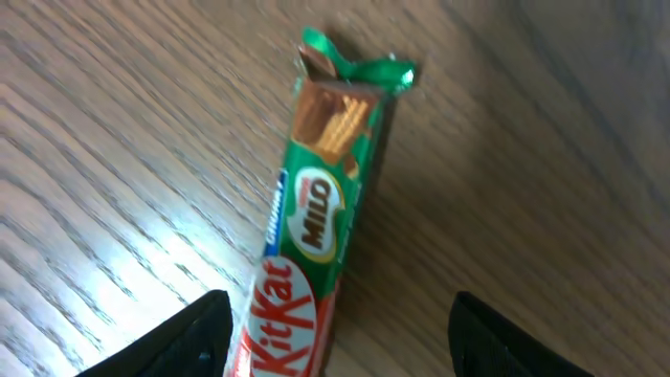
From the lens, the spot at pixel column 406, row 26 is about 12.3 cm away.
From the lens, the spot at pixel column 1, row 253 is about 12.2 cm away.
From the lens, the spot at pixel column 341, row 50 is about 12.3 cm away.
From the lens, the spot at pixel column 311, row 86 is about 10.7 cm away.
